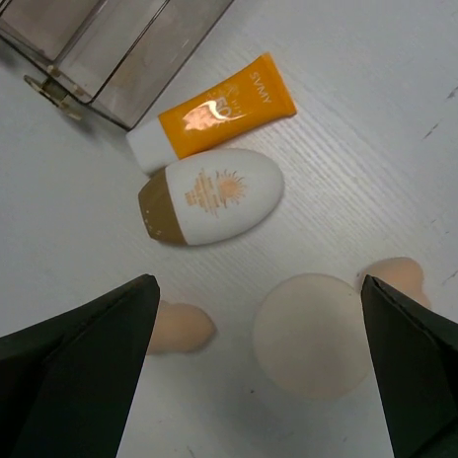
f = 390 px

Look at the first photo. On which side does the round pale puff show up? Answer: right
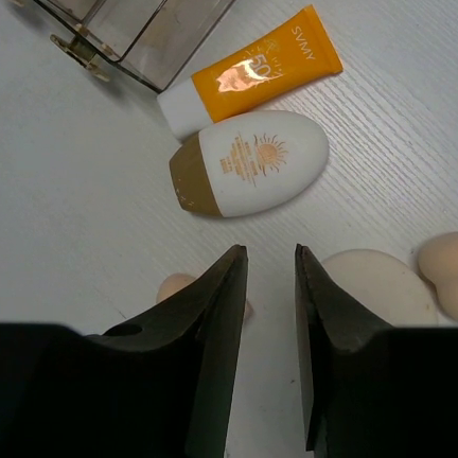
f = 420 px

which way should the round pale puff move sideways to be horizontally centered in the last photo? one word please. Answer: left
